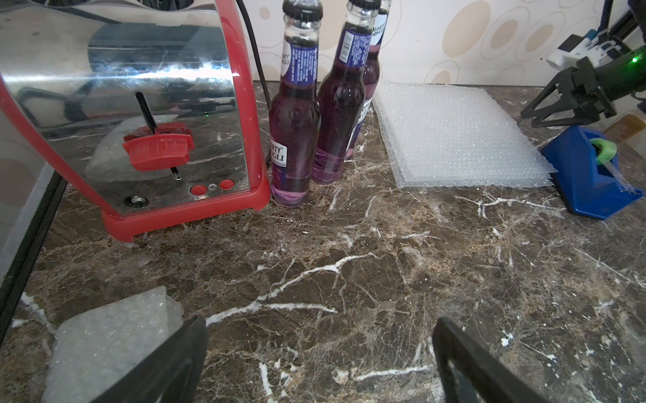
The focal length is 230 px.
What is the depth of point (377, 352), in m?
0.241
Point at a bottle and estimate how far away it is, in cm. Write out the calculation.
Position in the image: (294, 114)
Edges: (271, 102), (317, 103)
Apparent span = sqrt((317 - 271)^2 + (103 - 102)^2) = 46 px
True span ≈ 4.3 cm
Distance = focal length * true span / apparent span = 230 * 4.3 / 46 = 21.5 cm
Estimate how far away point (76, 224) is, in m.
0.263
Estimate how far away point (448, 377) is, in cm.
8.5
